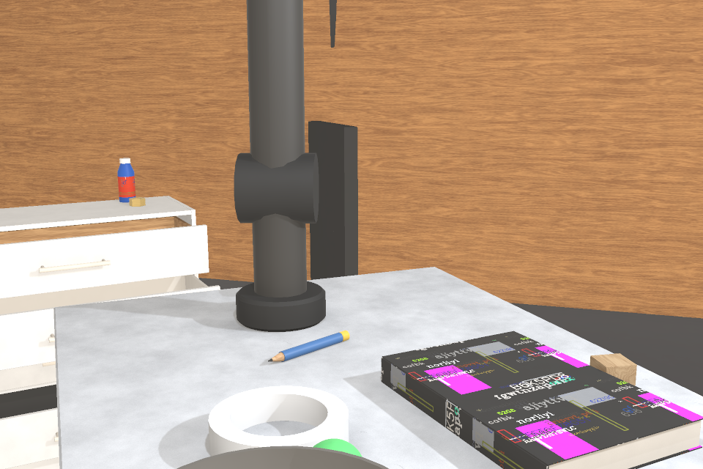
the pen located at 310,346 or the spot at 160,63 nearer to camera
pen located at 310,346
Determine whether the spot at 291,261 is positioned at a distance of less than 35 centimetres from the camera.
No.
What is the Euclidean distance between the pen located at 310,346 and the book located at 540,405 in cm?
26.4
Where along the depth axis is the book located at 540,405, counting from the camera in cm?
60.0
